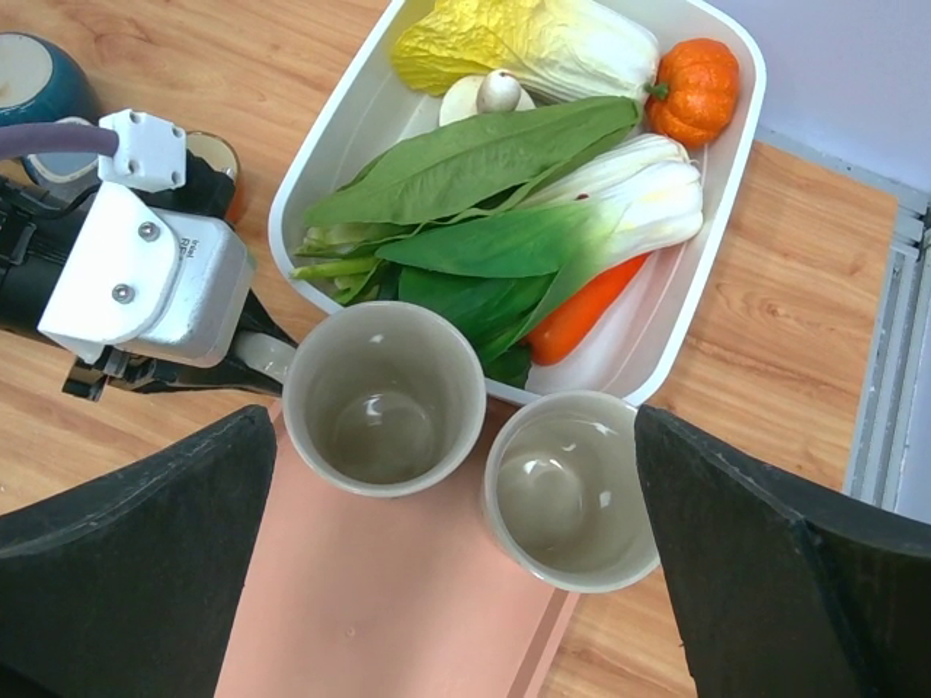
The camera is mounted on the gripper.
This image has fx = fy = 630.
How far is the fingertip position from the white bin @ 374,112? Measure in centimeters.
38.4

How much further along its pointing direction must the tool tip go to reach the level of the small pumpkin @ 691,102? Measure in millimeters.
355

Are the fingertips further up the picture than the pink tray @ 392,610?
yes

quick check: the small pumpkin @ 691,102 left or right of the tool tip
right

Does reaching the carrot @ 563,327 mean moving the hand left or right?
right

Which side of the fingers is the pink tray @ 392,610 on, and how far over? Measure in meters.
left by 0.038

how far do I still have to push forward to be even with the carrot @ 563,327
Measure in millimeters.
203

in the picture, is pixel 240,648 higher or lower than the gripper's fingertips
lower

